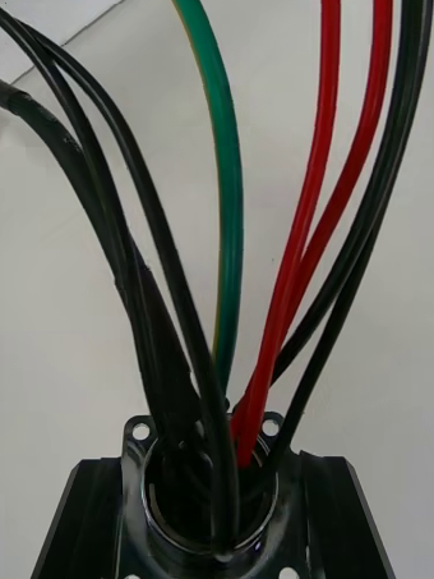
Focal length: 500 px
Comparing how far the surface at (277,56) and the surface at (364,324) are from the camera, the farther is the surface at (277,56).
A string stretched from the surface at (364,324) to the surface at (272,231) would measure 8 centimeters.
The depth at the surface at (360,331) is 29 centimeters.
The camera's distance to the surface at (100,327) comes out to 32 centimeters.
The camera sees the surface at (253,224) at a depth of 32 centimeters.
